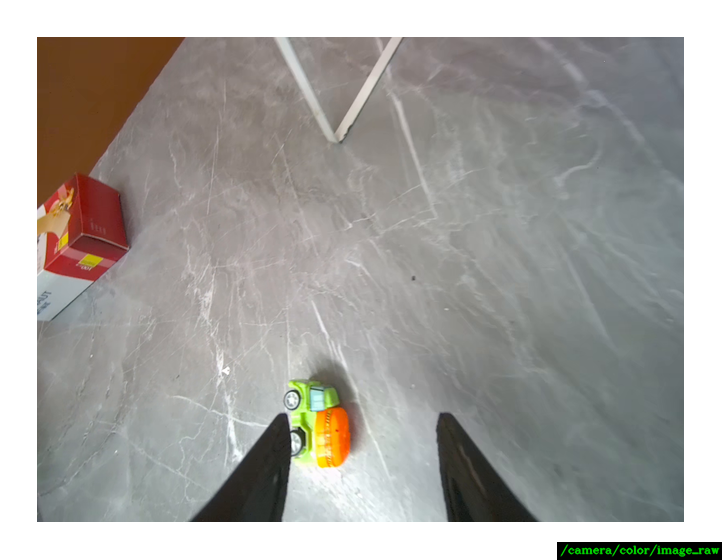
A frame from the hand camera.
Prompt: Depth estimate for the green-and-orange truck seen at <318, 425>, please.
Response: Looks like 0.169 m.

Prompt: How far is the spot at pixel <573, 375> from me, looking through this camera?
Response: It's roughly 0.153 m from the lens.

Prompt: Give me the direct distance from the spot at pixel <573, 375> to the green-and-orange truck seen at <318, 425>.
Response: I'd say 0.150 m.

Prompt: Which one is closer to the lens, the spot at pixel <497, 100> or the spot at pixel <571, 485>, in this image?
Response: It's the spot at pixel <571, 485>.

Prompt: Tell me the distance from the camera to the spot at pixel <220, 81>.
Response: Roughly 0.354 m from the viewpoint.

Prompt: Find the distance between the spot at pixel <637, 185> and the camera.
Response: Roughly 0.167 m.

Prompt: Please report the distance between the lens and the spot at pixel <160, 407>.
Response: The camera is 0.243 m from the spot at pixel <160, 407>.

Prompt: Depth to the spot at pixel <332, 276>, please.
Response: It's roughly 0.221 m from the lens.

